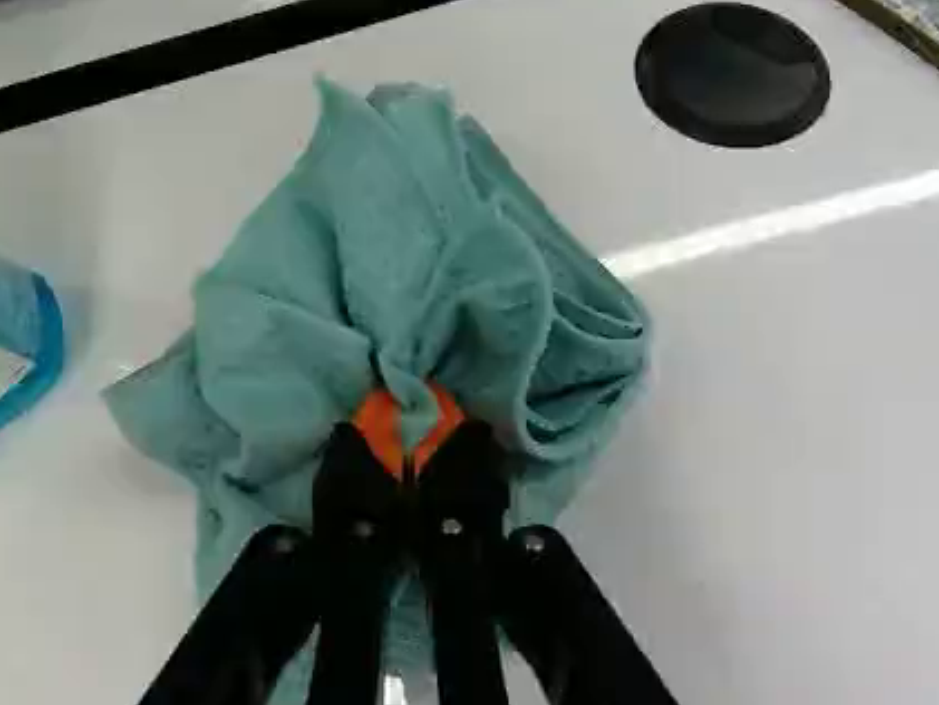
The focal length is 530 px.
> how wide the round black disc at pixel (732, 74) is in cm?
9.0 cm
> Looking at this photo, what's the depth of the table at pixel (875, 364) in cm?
20.8 cm
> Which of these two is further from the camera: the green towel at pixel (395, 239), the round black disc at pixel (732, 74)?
the round black disc
